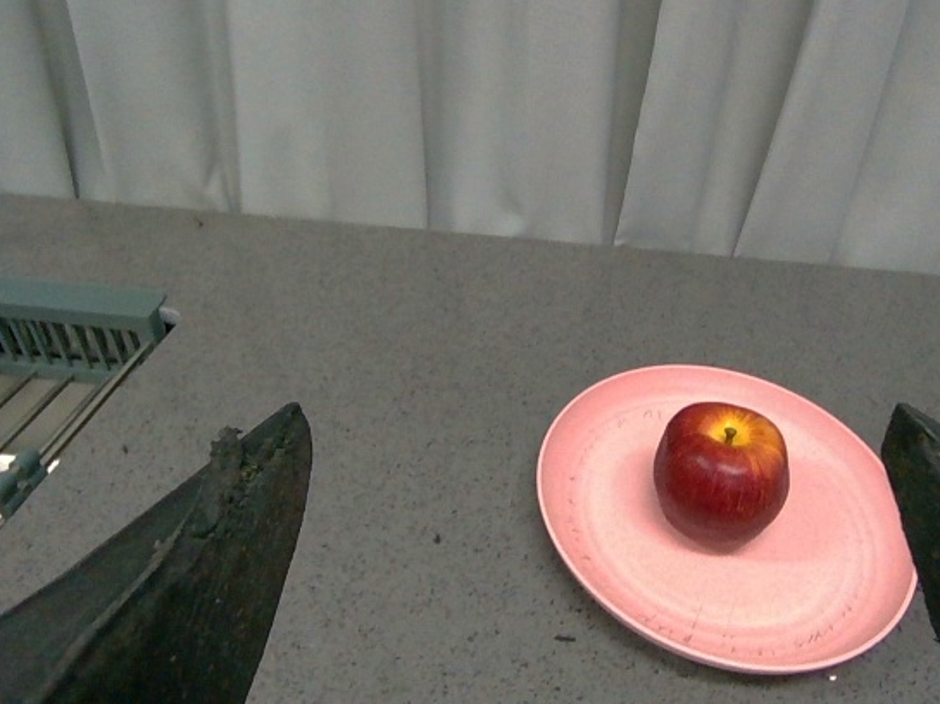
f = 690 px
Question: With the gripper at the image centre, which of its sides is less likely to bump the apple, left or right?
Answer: Left.

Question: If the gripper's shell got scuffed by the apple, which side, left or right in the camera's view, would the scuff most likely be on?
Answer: Right.

